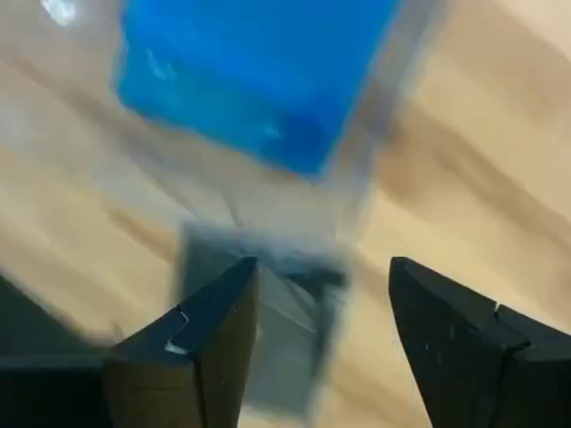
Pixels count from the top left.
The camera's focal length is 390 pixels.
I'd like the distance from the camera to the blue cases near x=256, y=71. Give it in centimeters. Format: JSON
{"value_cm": 21.4}
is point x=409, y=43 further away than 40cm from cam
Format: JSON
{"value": false}
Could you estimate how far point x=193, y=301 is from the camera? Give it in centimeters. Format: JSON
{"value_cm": 7.7}
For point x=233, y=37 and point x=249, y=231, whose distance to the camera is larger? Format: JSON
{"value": "point x=249, y=231"}
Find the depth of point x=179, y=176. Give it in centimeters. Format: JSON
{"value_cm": 27.7}
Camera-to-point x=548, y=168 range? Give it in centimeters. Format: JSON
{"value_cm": 25.0}
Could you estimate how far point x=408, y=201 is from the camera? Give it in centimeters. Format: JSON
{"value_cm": 26.3}
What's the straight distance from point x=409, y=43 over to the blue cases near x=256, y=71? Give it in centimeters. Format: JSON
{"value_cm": 10.3}
